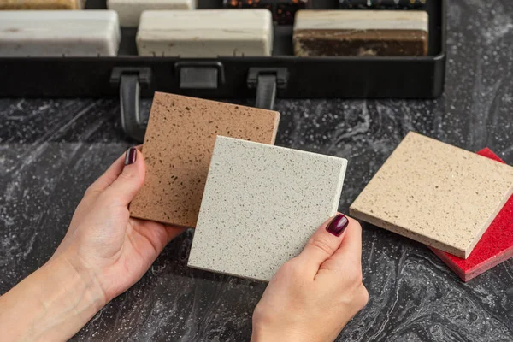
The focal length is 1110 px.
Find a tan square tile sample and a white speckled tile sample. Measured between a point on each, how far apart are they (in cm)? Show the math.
Tan square tile sample: pixel (190, 152), depth ≈ 87.9 cm
White speckled tile sample: pixel (262, 206), depth ≈ 82.8 cm
Gap across the image ≈ 7.0 cm
Depth gap = 87.9 - 82.8 = 5.1 cm
Straight-line distance = sqrt(gap across the image^2 + depth gap^2) = sqrt(7.0^2 + 5.1^2) = 8.7 cm
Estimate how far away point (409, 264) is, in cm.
87.4
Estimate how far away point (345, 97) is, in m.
1.003
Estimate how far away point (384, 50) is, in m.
0.969
